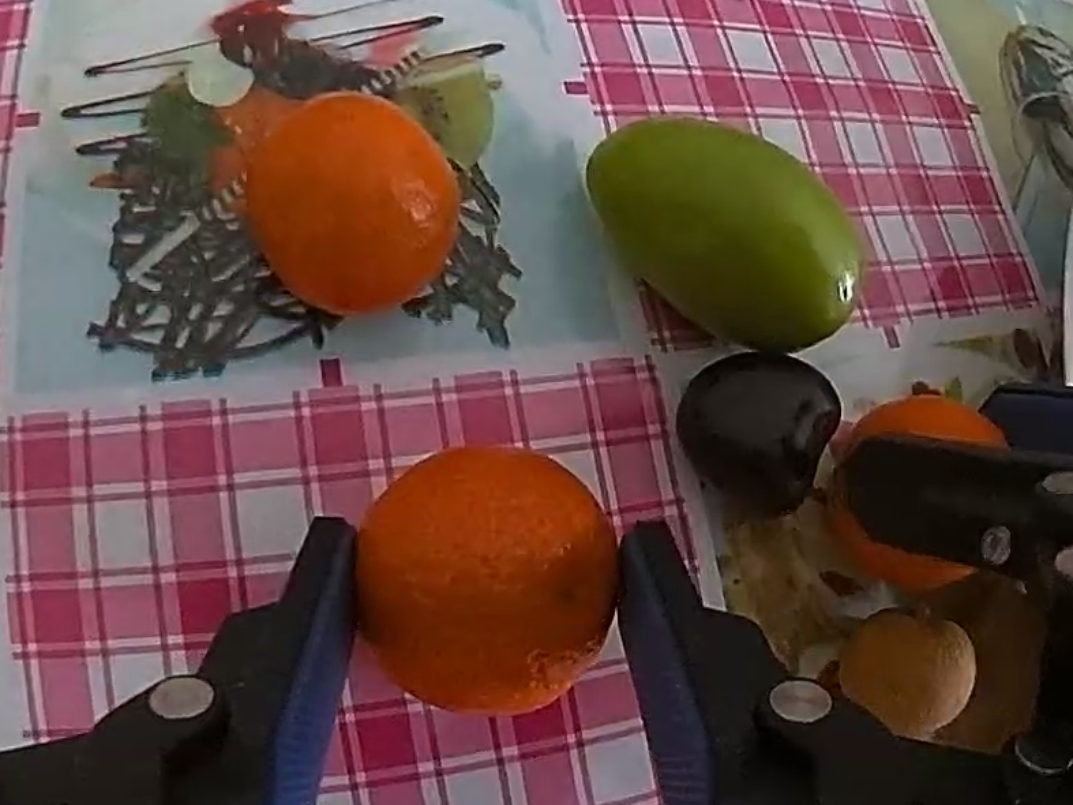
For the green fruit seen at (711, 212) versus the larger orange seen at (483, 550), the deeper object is the green fruit.
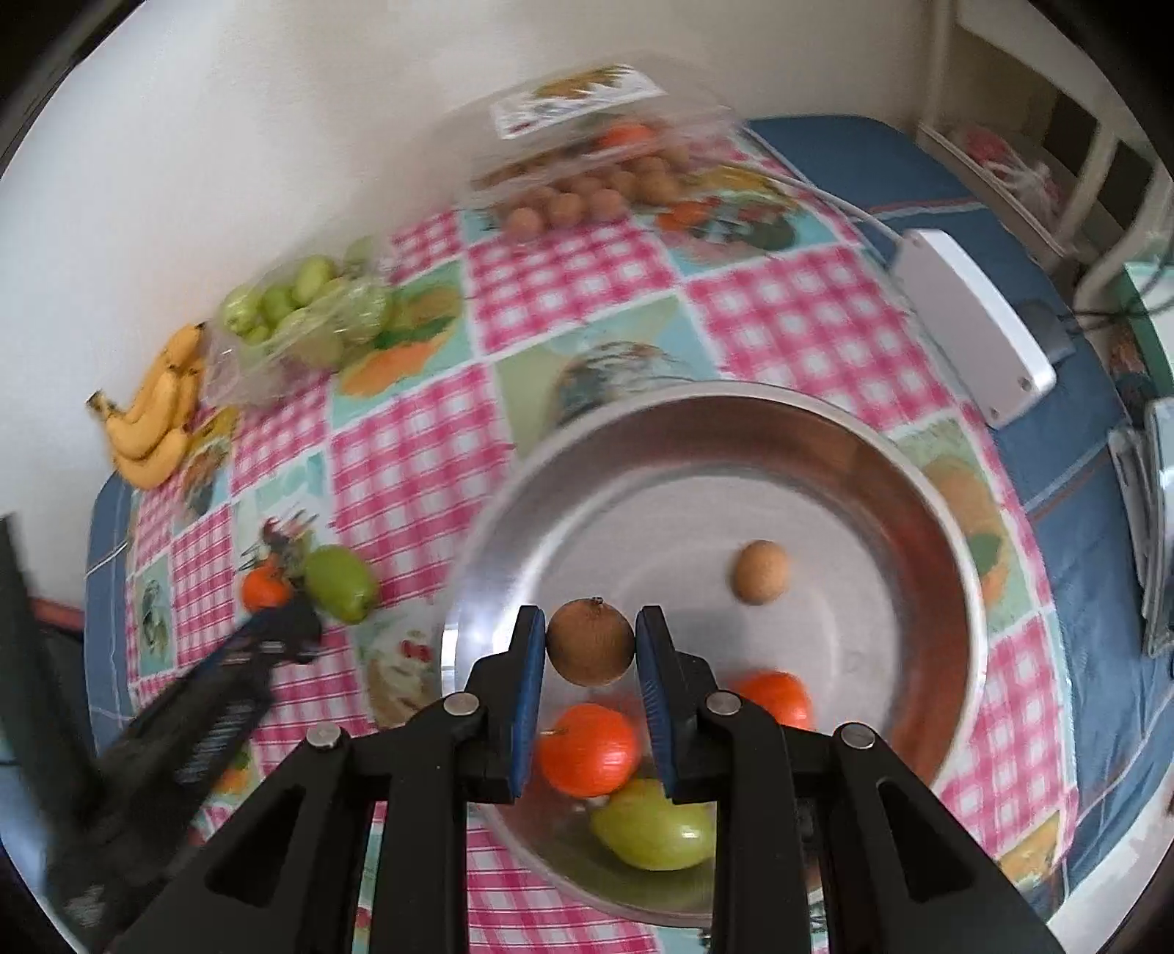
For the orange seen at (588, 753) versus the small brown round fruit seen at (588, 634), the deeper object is the orange.
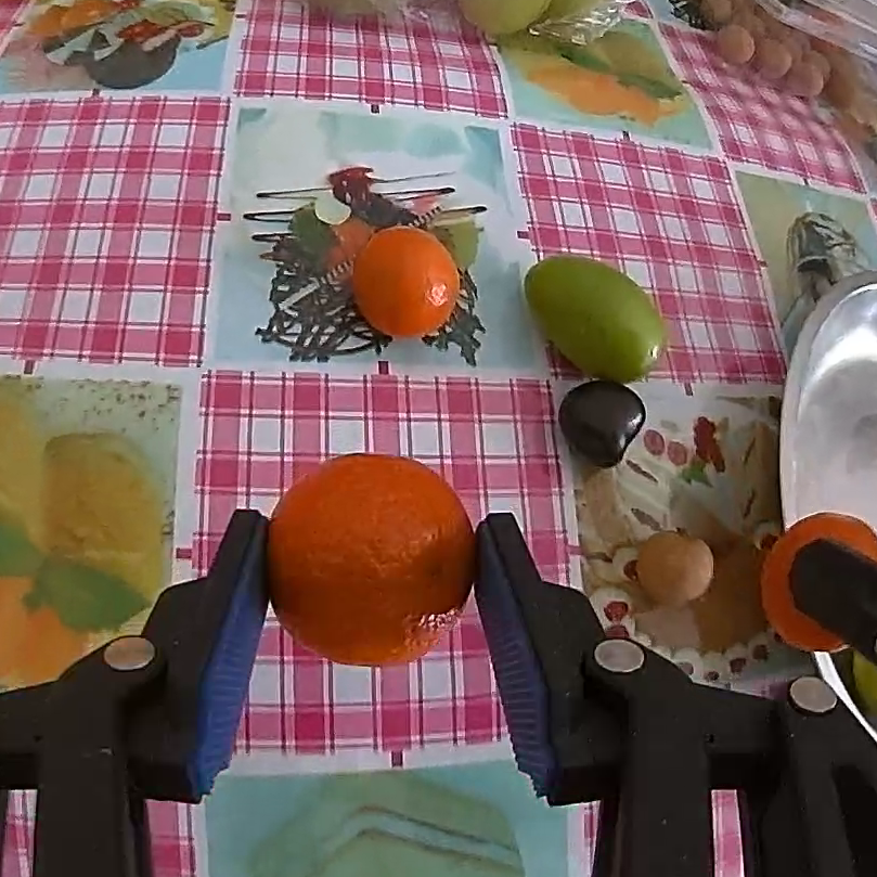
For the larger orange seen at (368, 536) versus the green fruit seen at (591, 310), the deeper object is the green fruit.
